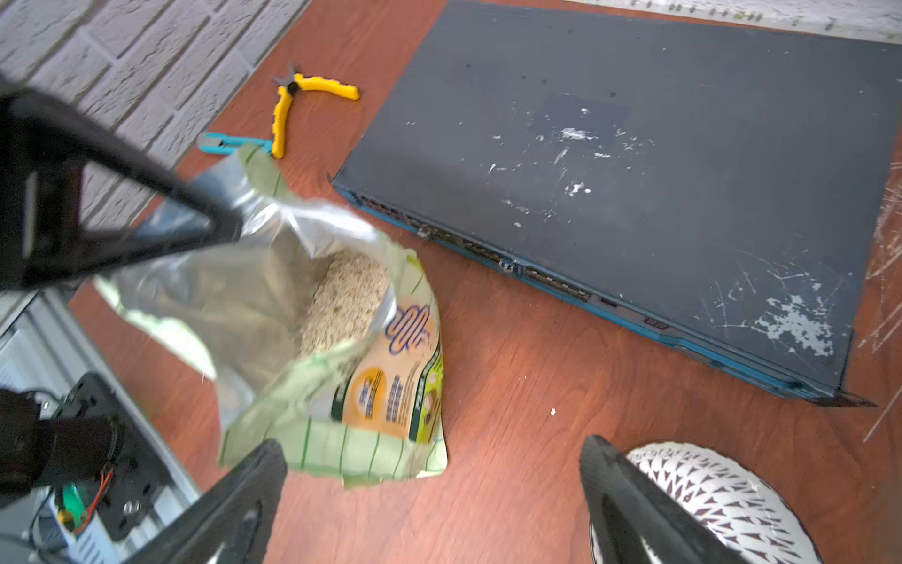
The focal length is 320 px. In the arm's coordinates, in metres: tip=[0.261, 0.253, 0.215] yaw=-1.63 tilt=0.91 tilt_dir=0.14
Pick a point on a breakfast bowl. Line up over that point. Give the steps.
Breakfast bowl: pixel (722, 492)
Where the gripper would land: (499, 440)
Offset right in the image ≈ 0.140 m
Offset up in the image ≈ -0.025 m
Image right, in the arm's axes = (cos(yaw), sin(yaw)) = (cos(-1.63), sin(-1.63)) = (-0.059, -0.998)
Image up, in the arm's axes = (-sin(yaw), cos(yaw)) = (0.998, -0.059)
Move = offset right · image right + offset up · image up = 0.140 · (-0.059, -0.998) + (-0.025) · (0.998, -0.059) = (-0.033, -0.138) m
Target = tip + move = (0.261, 0.253) + (-0.033, -0.138) = (0.228, 0.115) m
Length of the move = √((-0.033)² + (-0.138)²) = 0.142 m
Lined up before the move (within 0.02 m)? 0.142 ≥ 0.02, so no
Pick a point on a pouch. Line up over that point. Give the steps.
Pouch: pixel (341, 391)
Where the gripper would land: (499, 440)
Offset right in the image ≈ -0.069 m
Offset up in the image ≈ 0.024 m
Image right, in the arm's axes = (cos(yaw), sin(yaw)) = (cos(-1.63), sin(-1.63)) = (-0.059, -0.998)
Image up, in the arm's axes = (-sin(yaw), cos(yaw)) = (0.998, -0.059)
Move = offset right · image right + offset up · image up = -0.069 · (-0.059, -0.998) + 0.024 · (0.998, -0.059) = (0.028, 0.067) m
Target = tip + move = (0.261, 0.253) + (0.028, 0.067) = (0.289, 0.320) m
Length of the move = √(0.028² + 0.067²) = 0.073 m
Lined up before the move (within 0.02 m)? 0.073 ≥ 0.02, so no
